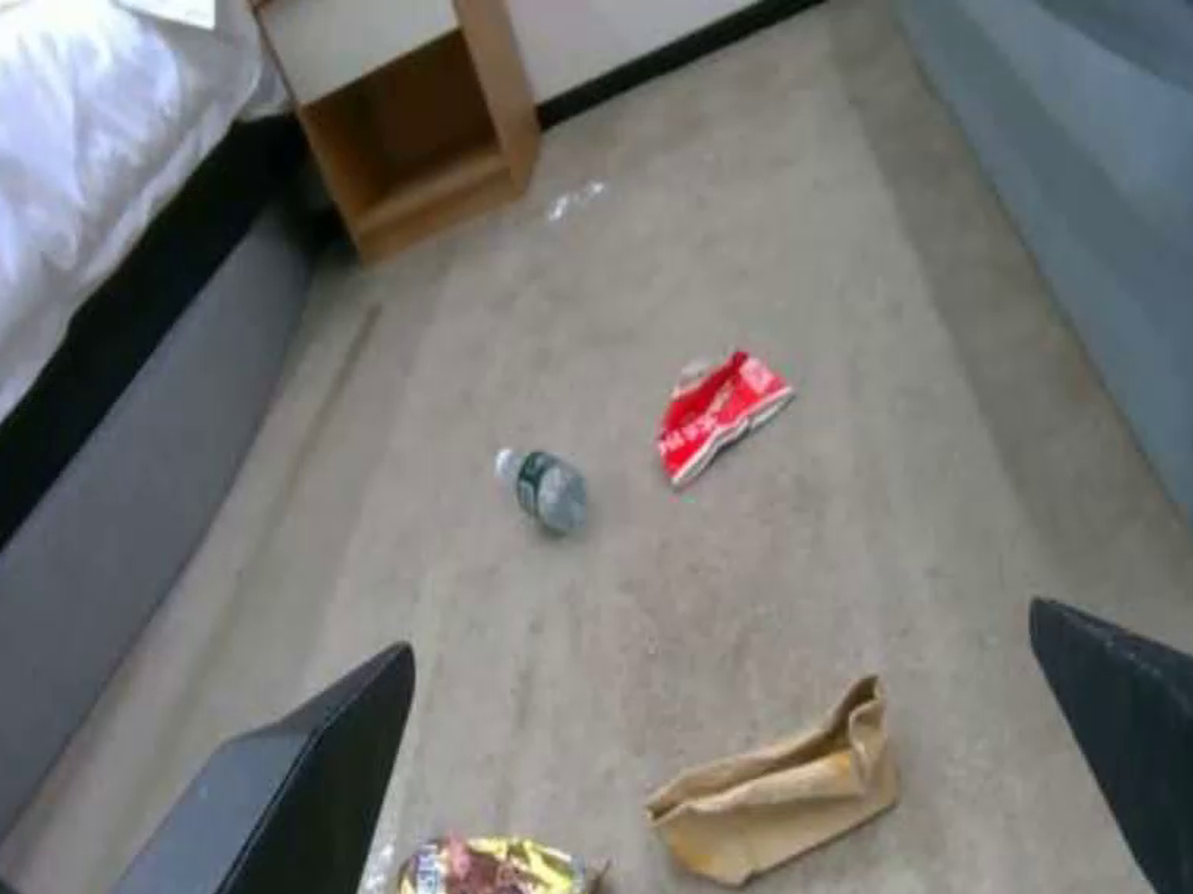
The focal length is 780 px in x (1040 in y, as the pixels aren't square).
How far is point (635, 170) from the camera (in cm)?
152.8
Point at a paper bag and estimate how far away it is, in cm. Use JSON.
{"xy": [778, 784], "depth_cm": 54.9}
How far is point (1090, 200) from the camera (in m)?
0.641
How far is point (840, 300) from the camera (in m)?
0.992
